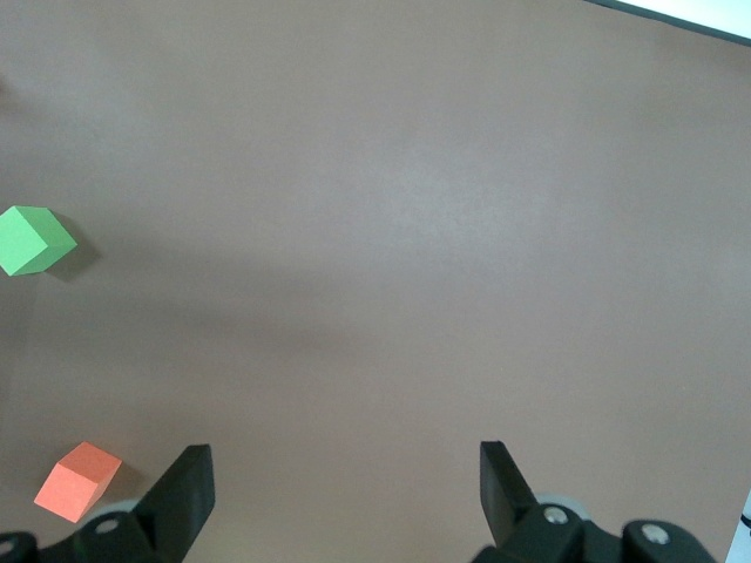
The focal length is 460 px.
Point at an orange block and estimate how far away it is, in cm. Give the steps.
Location: (76, 483)
Edge pixels: (54, 467), (101, 495)
Size in pixels = sqrt((101 - 54)^2 + (495 - 467)^2) = 55 px
Actual size: about 6.8 cm
Depth = focal length * actual size / size in pixels = 460 * 6.8 / 55 = 56.9 cm
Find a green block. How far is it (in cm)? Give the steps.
Location: (35, 241)
Edge pixels: (38, 208), (38, 272)
Size in pixels = 272 - 208 = 64 px
Actual size: about 8.2 cm
Depth = focal length * actual size / size in pixels = 460 * 8.2 / 64 = 58.9 cm
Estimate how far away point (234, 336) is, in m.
0.63
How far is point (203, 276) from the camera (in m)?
0.62
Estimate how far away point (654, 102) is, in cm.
60.7
